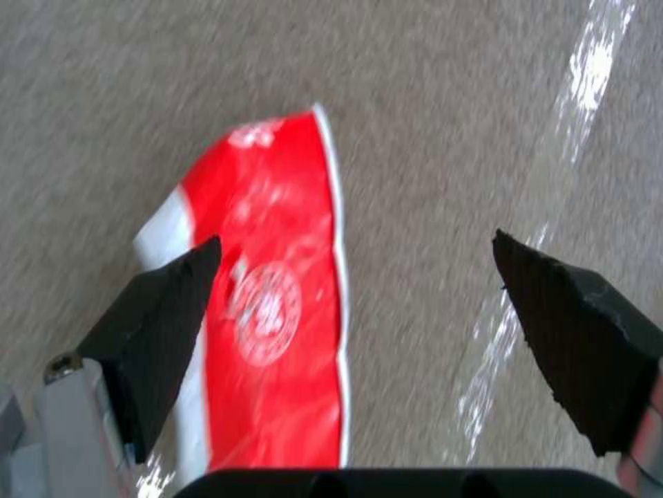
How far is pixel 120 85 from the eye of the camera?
0.17 m

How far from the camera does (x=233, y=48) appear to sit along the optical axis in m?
0.19

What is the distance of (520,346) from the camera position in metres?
0.27

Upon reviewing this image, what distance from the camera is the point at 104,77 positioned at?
0.17 metres

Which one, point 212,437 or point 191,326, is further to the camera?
point 212,437

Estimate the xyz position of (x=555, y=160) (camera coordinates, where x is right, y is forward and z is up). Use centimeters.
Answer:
(17.9, 26.8, 5.3)

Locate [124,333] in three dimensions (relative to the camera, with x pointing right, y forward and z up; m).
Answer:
(-0.046, 0.074, -0.014)

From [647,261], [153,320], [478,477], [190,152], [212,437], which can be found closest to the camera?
[478,477]

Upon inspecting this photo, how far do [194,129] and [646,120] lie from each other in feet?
1.22

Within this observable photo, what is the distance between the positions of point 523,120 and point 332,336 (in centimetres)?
19.0

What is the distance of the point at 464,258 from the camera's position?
24.9 cm

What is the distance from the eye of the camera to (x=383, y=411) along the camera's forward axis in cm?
23.9

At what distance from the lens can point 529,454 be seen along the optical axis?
0.29 metres

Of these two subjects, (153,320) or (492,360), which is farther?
(492,360)

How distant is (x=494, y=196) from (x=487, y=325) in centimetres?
7.5

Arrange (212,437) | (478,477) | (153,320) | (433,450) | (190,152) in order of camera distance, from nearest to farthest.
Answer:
(478,477) < (153,320) < (212,437) < (190,152) < (433,450)

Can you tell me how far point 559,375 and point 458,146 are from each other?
0.17 meters

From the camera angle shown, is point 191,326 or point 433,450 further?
point 433,450

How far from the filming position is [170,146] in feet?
0.60

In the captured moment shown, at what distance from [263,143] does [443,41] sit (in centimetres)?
13.8

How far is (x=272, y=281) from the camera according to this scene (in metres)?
0.18

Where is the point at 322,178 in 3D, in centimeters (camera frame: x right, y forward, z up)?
(-0.5, 19.9, 3.1)

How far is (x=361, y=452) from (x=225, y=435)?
0.12 m
